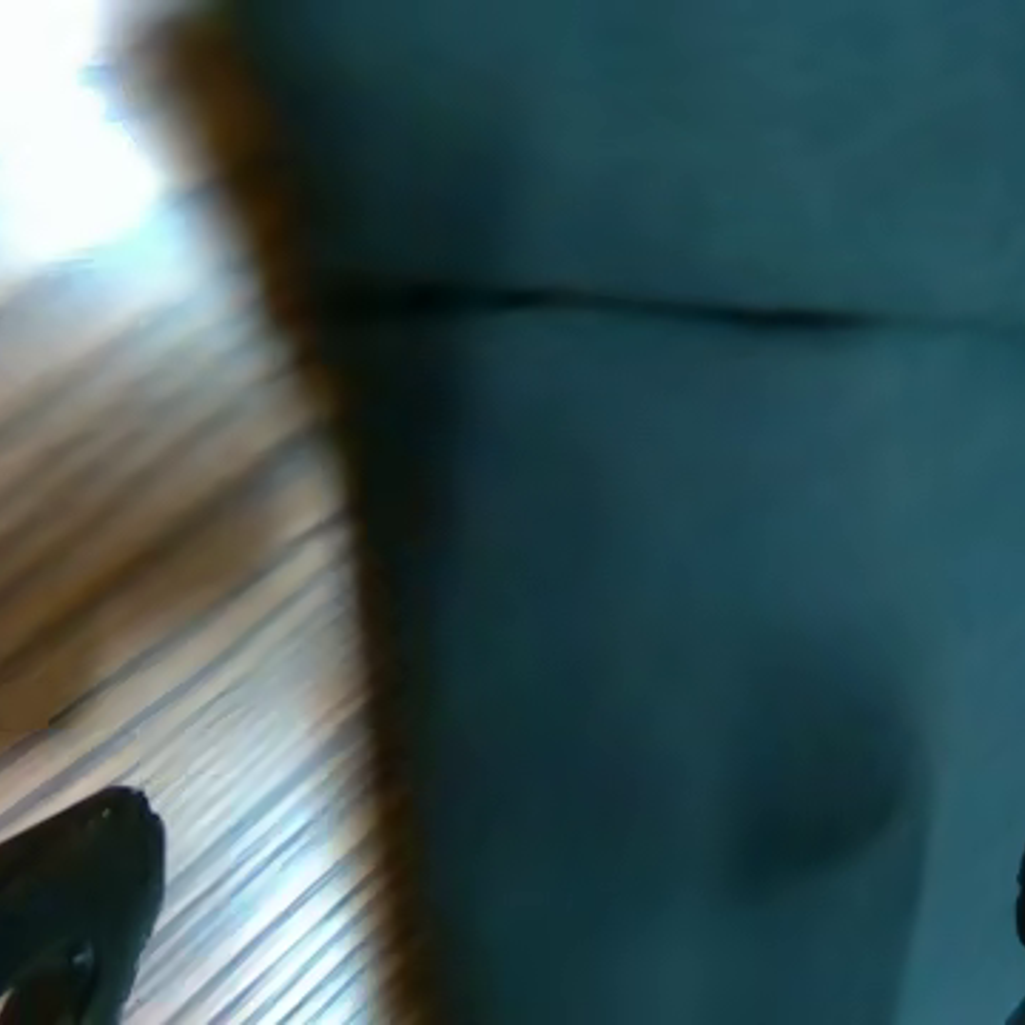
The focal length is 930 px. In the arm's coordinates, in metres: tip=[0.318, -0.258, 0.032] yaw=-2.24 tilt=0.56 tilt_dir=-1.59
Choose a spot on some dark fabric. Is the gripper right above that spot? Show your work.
Dark fabric: at (824, 428)
Where the gripper would land: (459, 713)
Gap right in the picture: about 0.066 m
Gap up in the picture: about 0.041 m
Picture right, in the arm's axes = (cos(yaw), sin(yaw)) = (cos(-2.24), sin(-2.24)) = (-0.620, -0.784)
Picture up, in the arm's axes = (-sin(yaw), cos(yaw)) = (0.784, -0.620)
Move = gap right * picture right + gap up * picture up = 0.066 * (-0.620, -0.784) + 0.041 * (0.784, -0.620) = (-0.009, -0.077) m
Goal = tip + move = (0.318, -0.258) + (-0.009, -0.077) = (0.309, -0.335) m
Distance to move = sqrt((-0.009)^2 + (-0.077)^2) = 0.078 m
Lined up (within 0.02 m)? 0.078 >= 0.02, so no
